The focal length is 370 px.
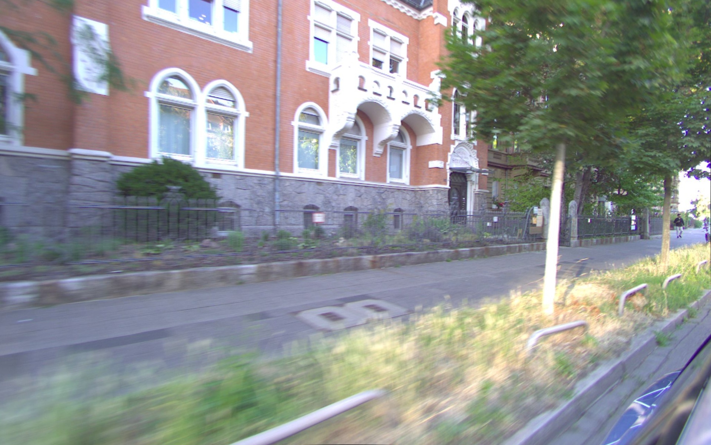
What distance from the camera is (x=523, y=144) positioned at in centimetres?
456

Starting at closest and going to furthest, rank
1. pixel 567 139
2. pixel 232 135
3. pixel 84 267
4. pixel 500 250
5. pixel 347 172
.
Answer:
pixel 567 139, pixel 84 267, pixel 500 250, pixel 232 135, pixel 347 172

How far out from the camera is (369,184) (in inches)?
637

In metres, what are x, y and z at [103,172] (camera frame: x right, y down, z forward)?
(-6.35, -1.12, 9.44)

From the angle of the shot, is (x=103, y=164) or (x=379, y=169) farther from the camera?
(x=379, y=169)

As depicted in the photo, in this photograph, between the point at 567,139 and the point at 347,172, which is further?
the point at 347,172

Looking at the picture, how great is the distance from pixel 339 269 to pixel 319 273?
507mm

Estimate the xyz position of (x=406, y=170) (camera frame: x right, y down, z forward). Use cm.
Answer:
(271, -221, 1782)

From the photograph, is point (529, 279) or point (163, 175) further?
point (163, 175)

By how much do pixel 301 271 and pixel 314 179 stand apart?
765 centimetres

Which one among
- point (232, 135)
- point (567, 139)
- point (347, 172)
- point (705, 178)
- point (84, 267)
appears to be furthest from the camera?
point (705, 178)

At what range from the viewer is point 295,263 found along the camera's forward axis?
701 centimetres

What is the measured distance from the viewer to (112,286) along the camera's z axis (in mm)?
5138

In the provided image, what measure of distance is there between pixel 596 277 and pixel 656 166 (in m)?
2.83

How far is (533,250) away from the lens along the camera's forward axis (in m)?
13.2

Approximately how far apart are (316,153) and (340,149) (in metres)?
1.08

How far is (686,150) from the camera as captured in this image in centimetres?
795

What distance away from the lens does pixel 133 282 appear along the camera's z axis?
5.30m

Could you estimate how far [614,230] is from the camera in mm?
19774

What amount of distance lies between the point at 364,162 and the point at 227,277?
35.2ft

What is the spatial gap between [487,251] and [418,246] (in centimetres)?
264

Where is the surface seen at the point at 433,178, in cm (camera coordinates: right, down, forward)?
(392, -179, 1740)

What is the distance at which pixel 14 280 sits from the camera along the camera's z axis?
4553 mm
